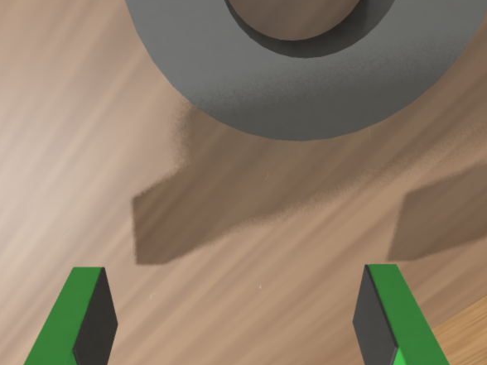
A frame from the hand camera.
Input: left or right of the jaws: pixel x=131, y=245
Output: Easy: left.
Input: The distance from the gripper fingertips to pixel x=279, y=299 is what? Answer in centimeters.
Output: Approximately 2.7 cm.
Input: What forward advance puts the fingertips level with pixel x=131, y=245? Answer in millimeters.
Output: 17 mm from the fingertips.
